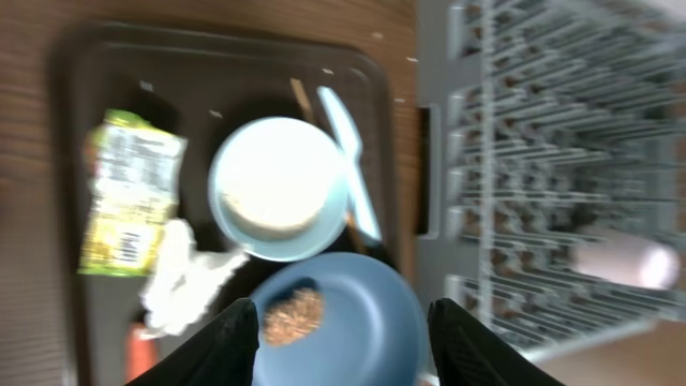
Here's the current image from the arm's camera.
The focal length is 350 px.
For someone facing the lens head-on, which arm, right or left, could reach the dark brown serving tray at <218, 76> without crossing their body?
right
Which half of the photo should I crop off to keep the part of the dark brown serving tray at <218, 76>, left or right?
right
